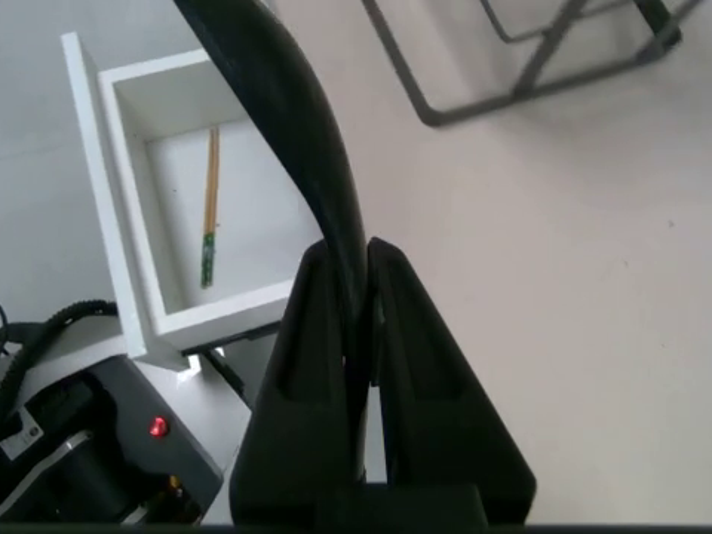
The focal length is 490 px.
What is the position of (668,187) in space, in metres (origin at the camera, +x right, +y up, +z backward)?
(0.160, 0.041, -0.260)

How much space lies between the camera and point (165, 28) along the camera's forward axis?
1070 millimetres

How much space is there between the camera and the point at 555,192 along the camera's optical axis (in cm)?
24.9

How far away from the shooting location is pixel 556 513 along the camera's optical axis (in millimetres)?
215

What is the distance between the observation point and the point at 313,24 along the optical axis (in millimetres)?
256

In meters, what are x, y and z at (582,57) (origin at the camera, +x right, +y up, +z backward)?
(0.121, 0.113, -0.267)

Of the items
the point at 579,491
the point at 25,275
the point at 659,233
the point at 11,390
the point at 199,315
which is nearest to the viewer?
the point at 579,491

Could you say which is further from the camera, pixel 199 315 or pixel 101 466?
pixel 101 466

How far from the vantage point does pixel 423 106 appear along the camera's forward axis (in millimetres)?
245

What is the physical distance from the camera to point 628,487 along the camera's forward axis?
213 millimetres

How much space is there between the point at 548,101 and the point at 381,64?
0.09 meters

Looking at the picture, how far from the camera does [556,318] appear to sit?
23.0cm

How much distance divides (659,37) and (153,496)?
792 mm

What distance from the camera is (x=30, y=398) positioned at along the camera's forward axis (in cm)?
67.5

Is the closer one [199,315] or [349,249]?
[349,249]

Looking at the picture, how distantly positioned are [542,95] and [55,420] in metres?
0.78

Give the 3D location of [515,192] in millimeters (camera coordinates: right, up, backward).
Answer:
(78, 37, -245)

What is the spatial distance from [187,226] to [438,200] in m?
0.48

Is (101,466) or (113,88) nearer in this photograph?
(113,88)

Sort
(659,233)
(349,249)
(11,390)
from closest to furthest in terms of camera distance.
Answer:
(349,249) → (659,233) → (11,390)

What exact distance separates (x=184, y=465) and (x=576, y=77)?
66.8 centimetres

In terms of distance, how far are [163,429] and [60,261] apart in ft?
1.63

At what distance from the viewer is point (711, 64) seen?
0.29 metres
